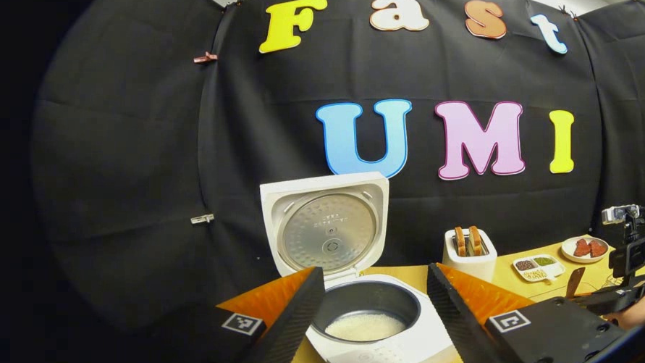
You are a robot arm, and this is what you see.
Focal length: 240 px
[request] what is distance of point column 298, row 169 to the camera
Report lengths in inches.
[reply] 33 inches
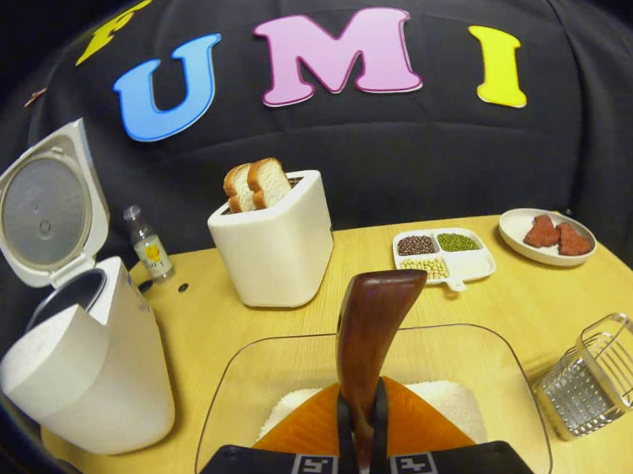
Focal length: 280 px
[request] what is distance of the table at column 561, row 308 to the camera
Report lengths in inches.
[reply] 9 inches
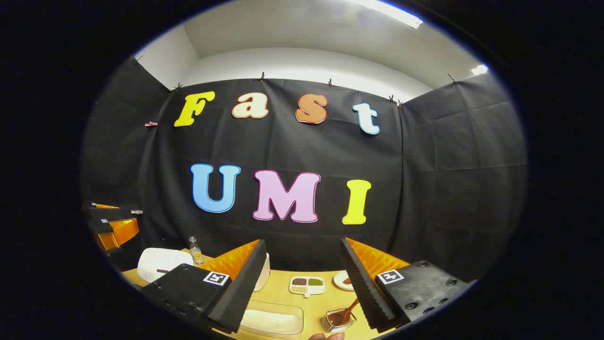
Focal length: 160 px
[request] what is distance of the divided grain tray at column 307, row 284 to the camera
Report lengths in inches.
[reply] 20 inches
